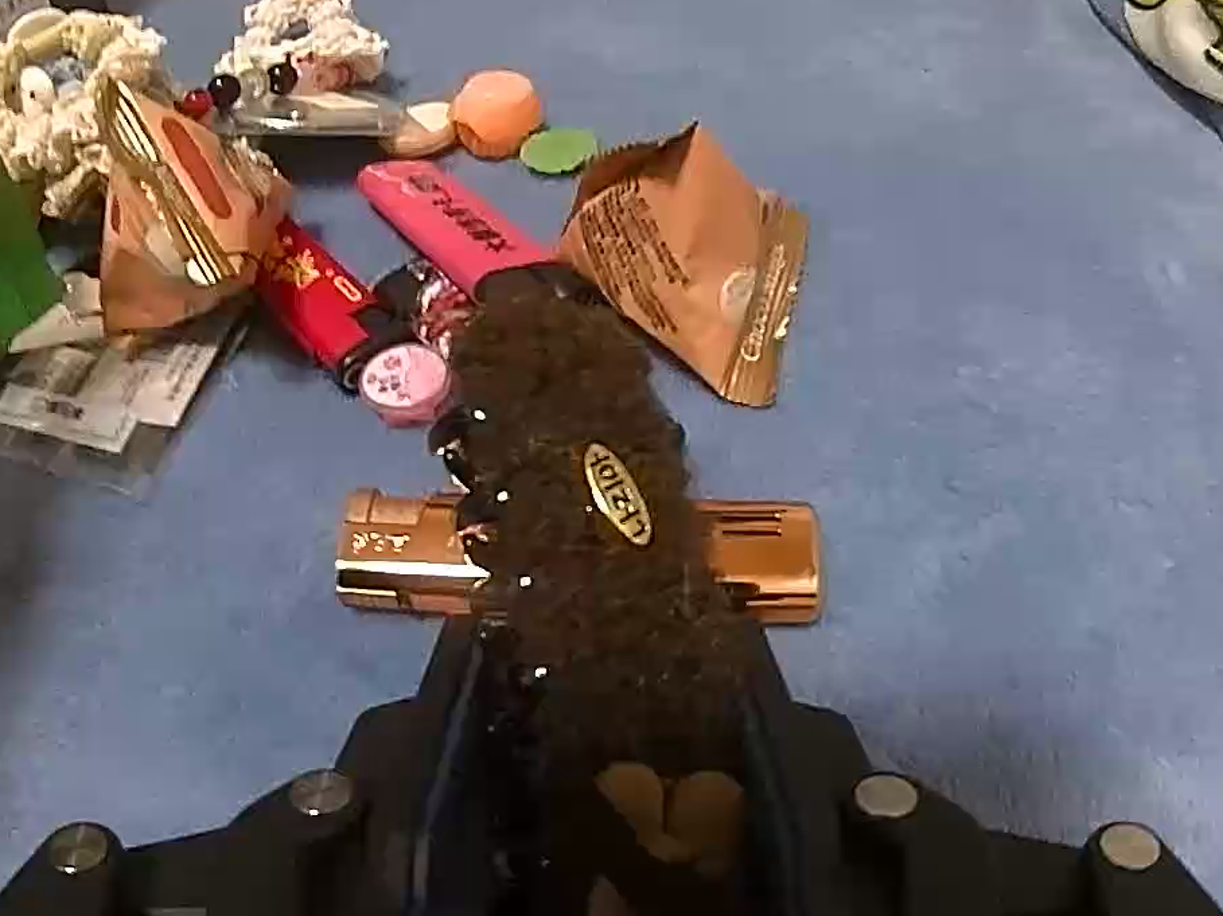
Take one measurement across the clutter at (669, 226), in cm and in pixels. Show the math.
Real size ≈ 5.3 cm
Opposite edges: (593, 161), (788, 327)
Size in the image = √((788 − 593)² + (327 − 161)²) = 256 px
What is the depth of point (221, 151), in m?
0.160
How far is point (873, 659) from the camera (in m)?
0.128
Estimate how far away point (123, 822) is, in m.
0.111
